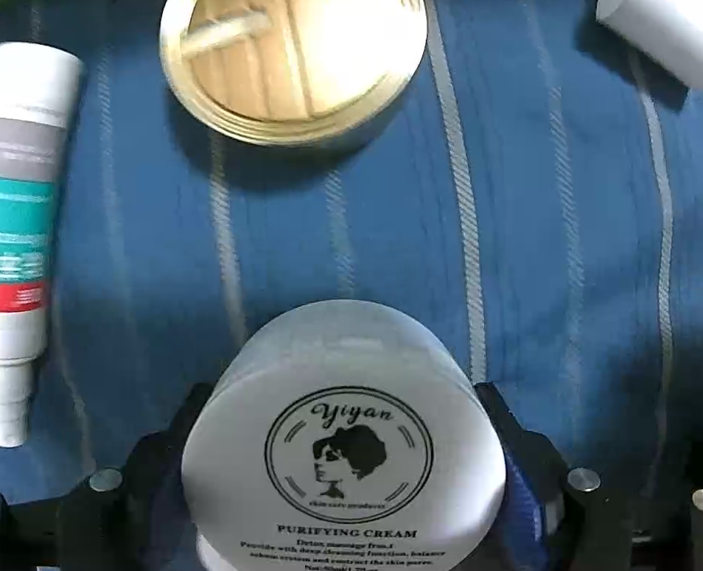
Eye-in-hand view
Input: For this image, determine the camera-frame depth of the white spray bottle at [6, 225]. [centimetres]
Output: approximately 11.8 centimetres
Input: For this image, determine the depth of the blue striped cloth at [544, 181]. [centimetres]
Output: approximately 11.6 centimetres
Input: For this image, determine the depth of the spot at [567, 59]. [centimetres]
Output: approximately 11.1 centimetres
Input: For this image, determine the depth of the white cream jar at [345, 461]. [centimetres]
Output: approximately 8.3 centimetres
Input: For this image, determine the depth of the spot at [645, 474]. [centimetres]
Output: approximately 13.6 centimetres
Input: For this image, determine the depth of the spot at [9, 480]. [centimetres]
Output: approximately 14.1 centimetres
